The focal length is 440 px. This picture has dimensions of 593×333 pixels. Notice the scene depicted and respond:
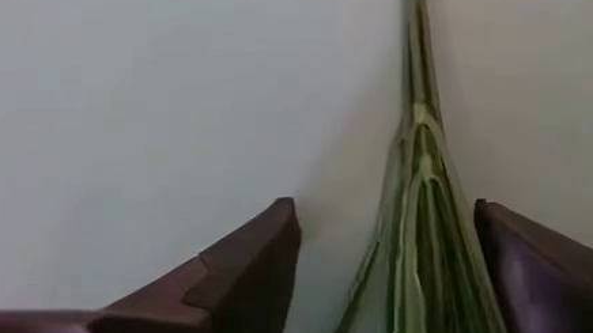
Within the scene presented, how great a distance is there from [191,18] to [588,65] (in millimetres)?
107

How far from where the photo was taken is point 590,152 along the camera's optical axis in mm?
103

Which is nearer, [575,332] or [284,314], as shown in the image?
[575,332]

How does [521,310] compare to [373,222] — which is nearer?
[521,310]

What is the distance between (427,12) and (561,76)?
0.039 metres

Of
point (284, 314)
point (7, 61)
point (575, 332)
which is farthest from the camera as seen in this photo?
point (7, 61)

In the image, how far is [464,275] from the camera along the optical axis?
0.094 metres

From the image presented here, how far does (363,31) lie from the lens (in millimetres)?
115

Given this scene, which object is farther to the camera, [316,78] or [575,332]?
[316,78]

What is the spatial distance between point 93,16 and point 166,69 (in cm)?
2.6

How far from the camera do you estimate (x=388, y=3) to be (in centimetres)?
11.7

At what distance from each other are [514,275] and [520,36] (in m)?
0.067

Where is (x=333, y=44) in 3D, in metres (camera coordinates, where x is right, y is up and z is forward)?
(0.010, 0.032, 0.114)

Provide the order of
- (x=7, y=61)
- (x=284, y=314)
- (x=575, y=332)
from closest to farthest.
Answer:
1. (x=575, y=332)
2. (x=284, y=314)
3. (x=7, y=61)

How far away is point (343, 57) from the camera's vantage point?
113mm

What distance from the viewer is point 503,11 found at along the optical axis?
11.4 centimetres

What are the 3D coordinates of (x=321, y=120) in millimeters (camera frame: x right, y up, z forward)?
(6, 11, 108)

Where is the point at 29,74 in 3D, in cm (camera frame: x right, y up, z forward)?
(-6.6, 2.3, 11.5)

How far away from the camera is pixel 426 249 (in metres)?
0.098

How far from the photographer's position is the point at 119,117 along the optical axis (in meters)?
0.111

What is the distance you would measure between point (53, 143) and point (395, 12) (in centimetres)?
9.1

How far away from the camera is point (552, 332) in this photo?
0.070 meters
